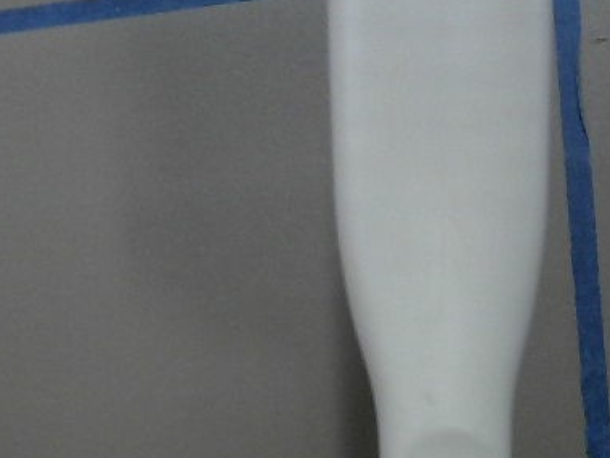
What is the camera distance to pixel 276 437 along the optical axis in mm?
301

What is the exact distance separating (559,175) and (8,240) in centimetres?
23.0

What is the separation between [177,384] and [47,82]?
137mm

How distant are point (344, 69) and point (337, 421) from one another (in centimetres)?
20.7

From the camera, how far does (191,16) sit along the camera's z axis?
0.31 meters

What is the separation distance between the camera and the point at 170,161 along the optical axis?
1.030 ft

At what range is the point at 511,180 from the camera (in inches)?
4.33

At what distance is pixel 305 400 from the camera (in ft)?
0.98

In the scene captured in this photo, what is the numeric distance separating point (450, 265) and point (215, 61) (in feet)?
0.73

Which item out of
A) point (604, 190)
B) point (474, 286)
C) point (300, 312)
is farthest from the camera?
point (300, 312)

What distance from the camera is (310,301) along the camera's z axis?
30.0 cm

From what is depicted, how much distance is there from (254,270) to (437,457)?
202 mm

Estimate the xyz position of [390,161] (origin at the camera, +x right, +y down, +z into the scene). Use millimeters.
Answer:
(13, -10, 110)

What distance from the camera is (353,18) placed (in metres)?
0.11

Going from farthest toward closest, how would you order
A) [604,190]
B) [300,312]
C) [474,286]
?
[300,312] > [604,190] > [474,286]

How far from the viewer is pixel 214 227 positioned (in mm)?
309

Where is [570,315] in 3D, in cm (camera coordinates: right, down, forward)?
(10.3, 3.3, 27.9)

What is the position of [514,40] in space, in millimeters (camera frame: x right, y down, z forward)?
(31, -28, 111)

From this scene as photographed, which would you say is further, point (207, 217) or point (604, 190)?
point (207, 217)

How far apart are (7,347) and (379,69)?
26.7 cm

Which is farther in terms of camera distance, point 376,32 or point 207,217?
point 207,217

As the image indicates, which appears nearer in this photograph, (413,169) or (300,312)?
(413,169)

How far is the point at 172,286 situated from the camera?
312mm
